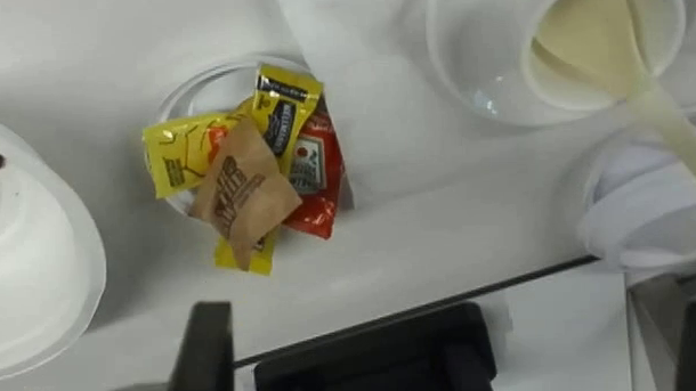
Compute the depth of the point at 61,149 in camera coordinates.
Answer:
Approximately 15.0 in
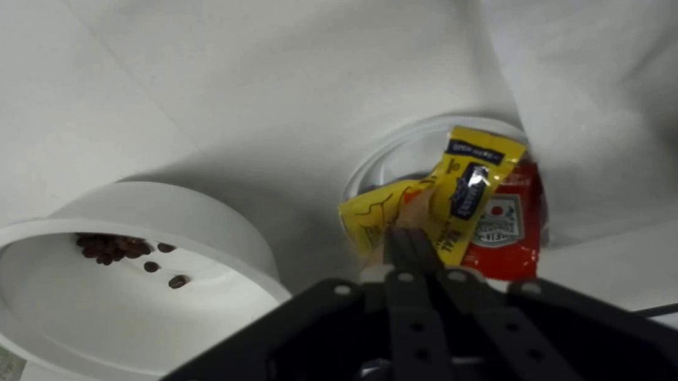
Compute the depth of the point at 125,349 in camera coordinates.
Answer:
Approximately 10.2 in
